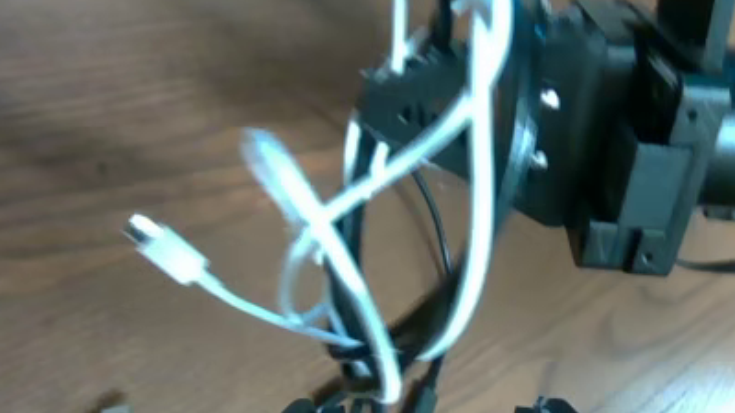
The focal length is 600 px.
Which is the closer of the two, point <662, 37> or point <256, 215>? point <662, 37>
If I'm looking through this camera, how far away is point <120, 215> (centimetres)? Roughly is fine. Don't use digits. thirty-two centimetres
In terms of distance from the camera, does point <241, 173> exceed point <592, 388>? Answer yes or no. no
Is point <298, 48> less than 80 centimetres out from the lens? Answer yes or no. yes
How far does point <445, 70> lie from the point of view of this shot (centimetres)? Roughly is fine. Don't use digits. nineteen centimetres
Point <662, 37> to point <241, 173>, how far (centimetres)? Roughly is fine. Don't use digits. twenty-five centimetres
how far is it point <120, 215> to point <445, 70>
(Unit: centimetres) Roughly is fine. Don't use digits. twenty centimetres
